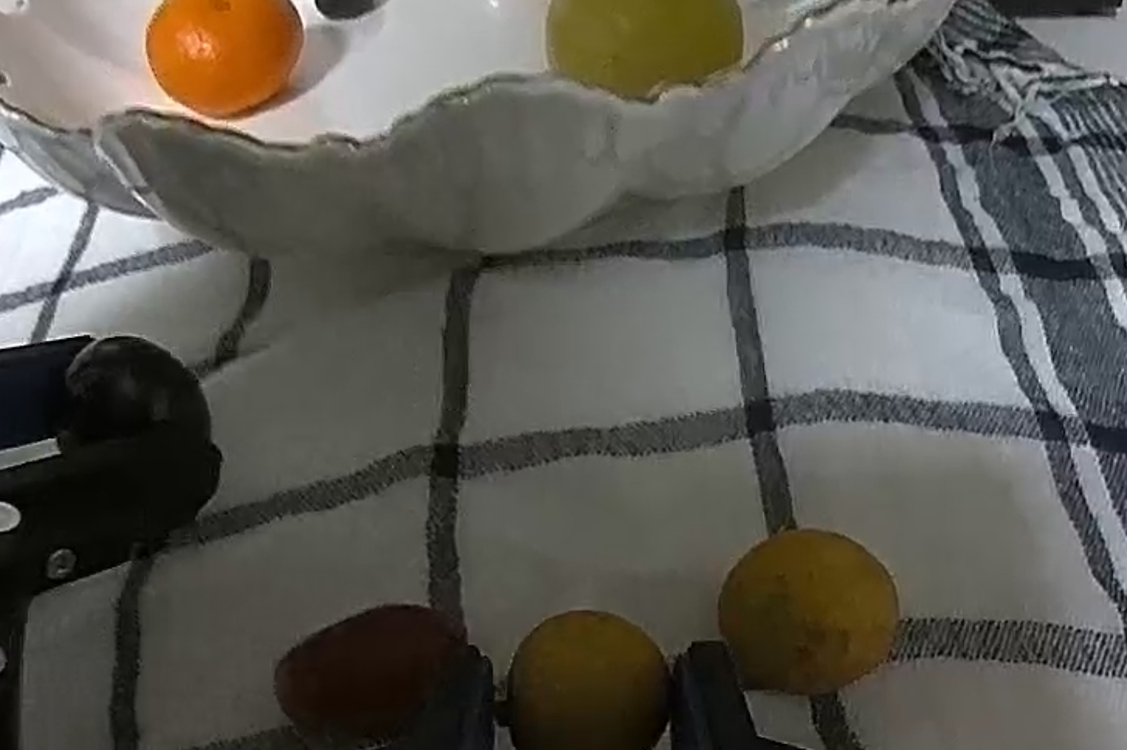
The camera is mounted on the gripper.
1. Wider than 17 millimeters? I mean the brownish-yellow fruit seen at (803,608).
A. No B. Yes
B
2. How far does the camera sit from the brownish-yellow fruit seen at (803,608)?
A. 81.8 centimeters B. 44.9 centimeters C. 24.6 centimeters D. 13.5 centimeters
D
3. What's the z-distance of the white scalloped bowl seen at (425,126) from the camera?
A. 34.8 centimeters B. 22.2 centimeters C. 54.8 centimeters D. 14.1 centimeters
D
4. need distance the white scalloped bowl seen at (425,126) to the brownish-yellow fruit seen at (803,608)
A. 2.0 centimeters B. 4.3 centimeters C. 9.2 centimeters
C
